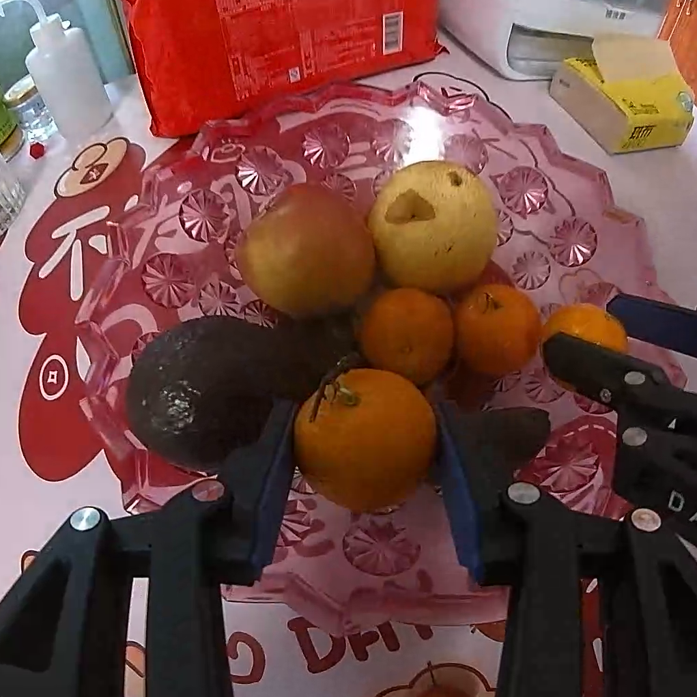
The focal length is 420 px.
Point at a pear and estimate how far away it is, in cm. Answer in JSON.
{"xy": [433, 226], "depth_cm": 19.0}
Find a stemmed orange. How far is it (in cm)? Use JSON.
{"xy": [365, 438], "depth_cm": 9.6}
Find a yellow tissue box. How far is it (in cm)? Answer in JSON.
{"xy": [627, 107], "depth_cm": 27.9}
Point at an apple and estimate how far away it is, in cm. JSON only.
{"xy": [304, 250], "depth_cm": 17.8}
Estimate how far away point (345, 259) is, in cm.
18.7
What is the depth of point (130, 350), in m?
0.159
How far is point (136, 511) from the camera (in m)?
0.117
